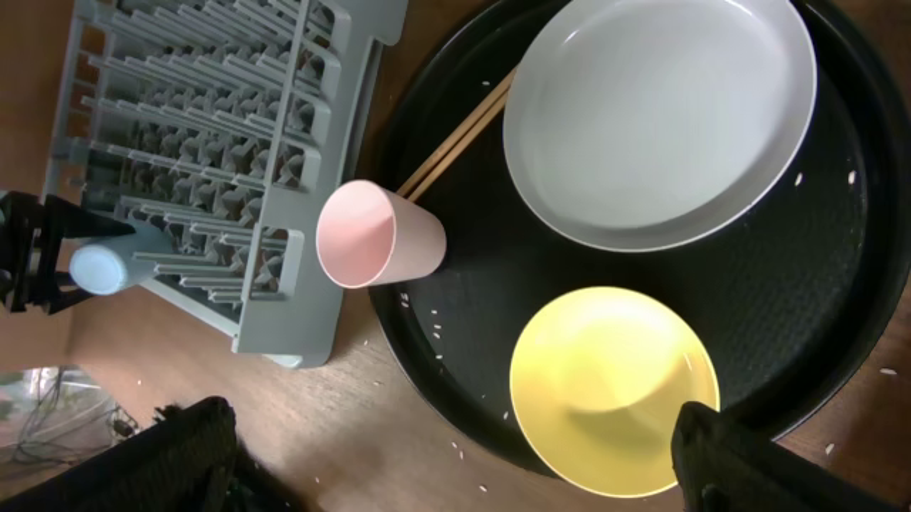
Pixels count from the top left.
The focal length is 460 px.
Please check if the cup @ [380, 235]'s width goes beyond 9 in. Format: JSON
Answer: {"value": false}
